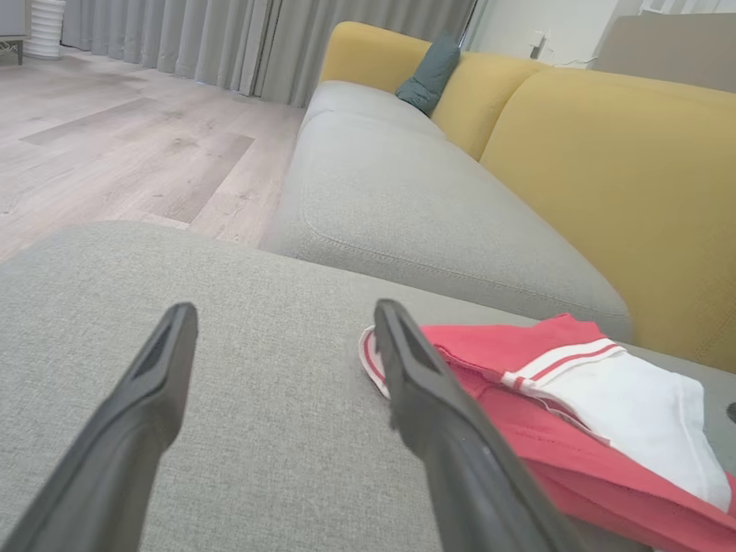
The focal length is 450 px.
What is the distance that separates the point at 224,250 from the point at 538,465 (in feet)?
1.066

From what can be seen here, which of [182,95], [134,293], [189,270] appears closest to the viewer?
[134,293]

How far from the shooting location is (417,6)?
334.6 centimetres

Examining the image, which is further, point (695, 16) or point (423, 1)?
point (423, 1)

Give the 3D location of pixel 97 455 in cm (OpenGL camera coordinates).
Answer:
(-3.9, -2.7, -5.9)

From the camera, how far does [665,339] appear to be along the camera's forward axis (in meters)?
0.753

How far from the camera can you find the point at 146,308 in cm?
31.0

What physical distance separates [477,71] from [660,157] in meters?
1.252

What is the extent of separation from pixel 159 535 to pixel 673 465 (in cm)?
26.5

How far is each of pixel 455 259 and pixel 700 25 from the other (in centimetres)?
118.5

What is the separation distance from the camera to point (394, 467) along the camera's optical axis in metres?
0.259

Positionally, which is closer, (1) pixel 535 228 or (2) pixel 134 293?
(2) pixel 134 293

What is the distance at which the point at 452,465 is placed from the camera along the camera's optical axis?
0.071 m

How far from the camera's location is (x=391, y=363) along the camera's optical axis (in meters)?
0.092

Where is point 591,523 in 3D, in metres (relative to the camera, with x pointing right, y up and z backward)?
(0.113, -0.127, -0.249)

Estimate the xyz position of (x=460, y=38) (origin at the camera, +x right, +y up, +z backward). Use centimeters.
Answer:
(66.8, 175.2, -345.6)

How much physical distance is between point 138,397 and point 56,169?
1563 millimetres

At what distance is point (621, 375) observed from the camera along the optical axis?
1.083ft

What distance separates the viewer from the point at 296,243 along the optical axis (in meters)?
0.655

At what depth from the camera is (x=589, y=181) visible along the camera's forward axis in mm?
1038

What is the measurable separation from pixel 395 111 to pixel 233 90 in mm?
2047

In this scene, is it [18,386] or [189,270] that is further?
[189,270]

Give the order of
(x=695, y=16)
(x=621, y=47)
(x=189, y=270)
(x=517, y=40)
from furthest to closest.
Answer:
1. (x=517, y=40)
2. (x=621, y=47)
3. (x=695, y=16)
4. (x=189, y=270)
